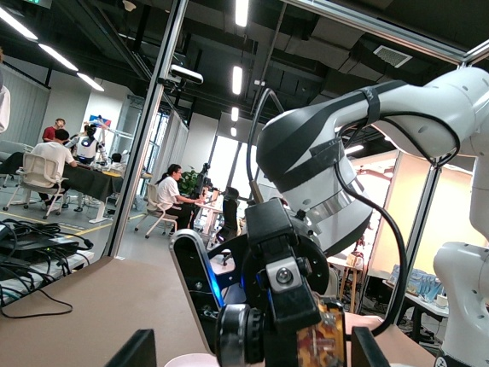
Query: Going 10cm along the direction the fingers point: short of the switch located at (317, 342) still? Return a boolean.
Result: false
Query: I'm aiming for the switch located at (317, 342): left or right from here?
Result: right
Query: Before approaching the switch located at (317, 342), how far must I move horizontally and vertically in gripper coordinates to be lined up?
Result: right 3.8cm, then down 3.2cm
